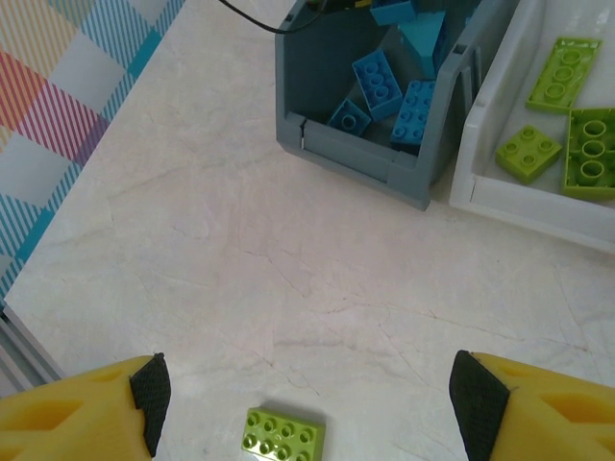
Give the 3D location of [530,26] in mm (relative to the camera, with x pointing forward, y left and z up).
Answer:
(266, -162, 146)

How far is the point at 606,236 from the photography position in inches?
9.17

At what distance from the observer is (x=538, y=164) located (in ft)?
0.905

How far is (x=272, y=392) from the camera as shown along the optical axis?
0.329 metres

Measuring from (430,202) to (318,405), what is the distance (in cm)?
19.5

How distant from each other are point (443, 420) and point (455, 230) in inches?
5.66

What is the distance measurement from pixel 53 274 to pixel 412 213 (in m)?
0.476

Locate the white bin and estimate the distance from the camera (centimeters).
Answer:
(524, 213), 25.7 centimeters

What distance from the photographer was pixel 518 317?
27.1 centimetres

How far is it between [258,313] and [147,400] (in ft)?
0.920

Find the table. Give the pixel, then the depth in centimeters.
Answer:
[288,288], 35.4 centimeters

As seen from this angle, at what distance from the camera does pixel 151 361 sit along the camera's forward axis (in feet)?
0.278

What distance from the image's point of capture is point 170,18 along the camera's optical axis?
0.655 meters

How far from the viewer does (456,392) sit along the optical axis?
9.1 centimetres

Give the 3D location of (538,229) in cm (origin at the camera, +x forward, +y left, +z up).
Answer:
(25.6, -16.1, 0.2)

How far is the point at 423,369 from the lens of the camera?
0.286m

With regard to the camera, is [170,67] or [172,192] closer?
[172,192]

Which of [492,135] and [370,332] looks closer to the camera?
[492,135]

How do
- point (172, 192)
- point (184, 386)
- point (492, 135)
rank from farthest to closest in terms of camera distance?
1. point (172, 192)
2. point (184, 386)
3. point (492, 135)
